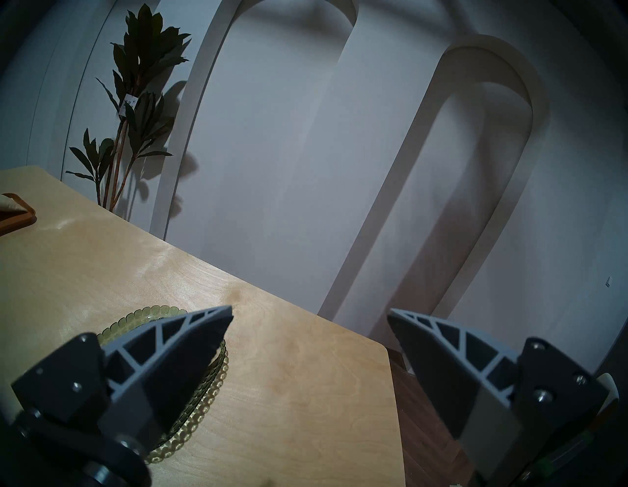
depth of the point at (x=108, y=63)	1.5 m
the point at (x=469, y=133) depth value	1.4 m
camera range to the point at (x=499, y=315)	1.4 m
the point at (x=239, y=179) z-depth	1.6 m
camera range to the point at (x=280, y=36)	1.3 m
